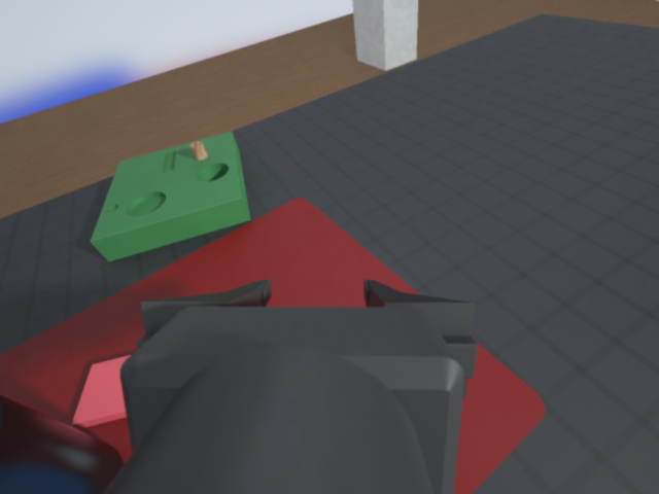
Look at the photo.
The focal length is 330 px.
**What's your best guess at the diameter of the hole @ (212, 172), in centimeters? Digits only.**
4

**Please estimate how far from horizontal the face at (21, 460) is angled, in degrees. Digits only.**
90

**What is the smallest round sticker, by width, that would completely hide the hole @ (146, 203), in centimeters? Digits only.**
5

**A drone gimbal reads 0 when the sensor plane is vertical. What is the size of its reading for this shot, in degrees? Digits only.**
45

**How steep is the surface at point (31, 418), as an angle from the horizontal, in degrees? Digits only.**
89

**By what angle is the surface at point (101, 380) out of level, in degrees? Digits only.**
0

